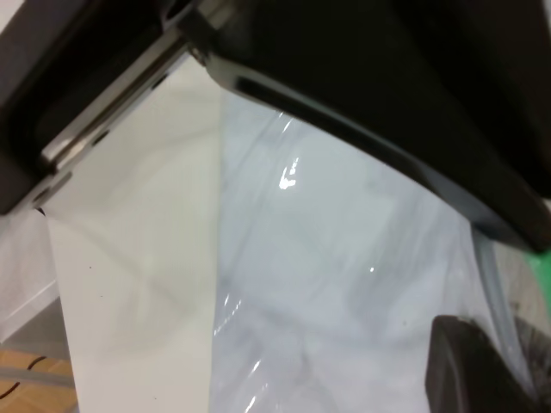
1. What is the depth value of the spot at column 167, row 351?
30.3 cm
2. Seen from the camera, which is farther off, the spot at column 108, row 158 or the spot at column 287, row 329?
the spot at column 108, row 158
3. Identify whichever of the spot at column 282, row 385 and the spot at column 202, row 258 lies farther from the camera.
the spot at column 202, row 258
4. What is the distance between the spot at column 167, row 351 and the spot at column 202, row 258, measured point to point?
5.7 cm
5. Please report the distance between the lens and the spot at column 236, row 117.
33.5 cm
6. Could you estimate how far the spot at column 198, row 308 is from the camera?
30.1 cm
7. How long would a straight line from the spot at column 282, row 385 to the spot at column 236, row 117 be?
16.7 cm
